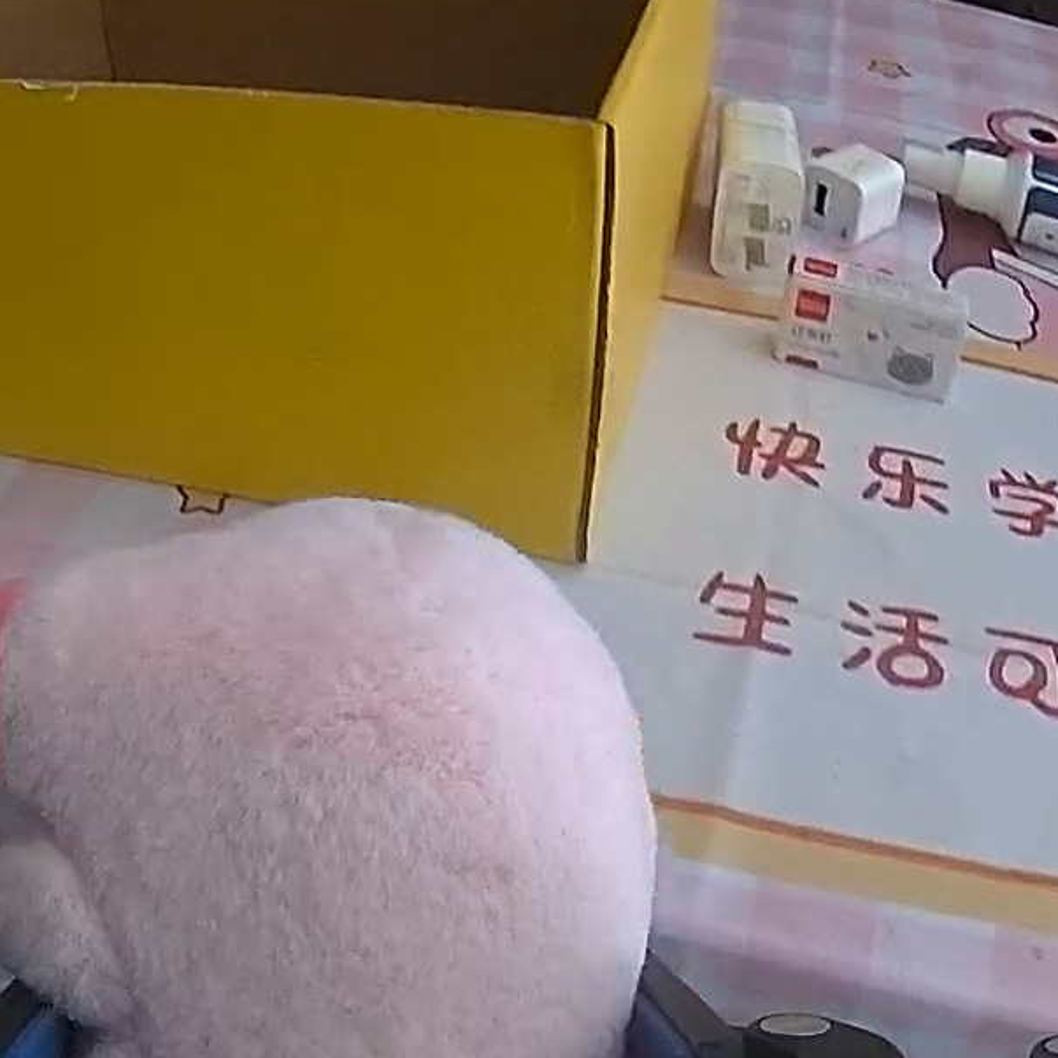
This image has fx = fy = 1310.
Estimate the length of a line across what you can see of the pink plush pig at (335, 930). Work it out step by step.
Real size ≈ 5.8 cm
Edge pixels: (44, 997), (655, 857)
Apparent size = √((655 − 44)² + (997 − 857)²) = 627 px
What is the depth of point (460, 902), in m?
0.109
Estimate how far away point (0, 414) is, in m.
0.344
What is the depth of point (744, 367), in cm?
36.7
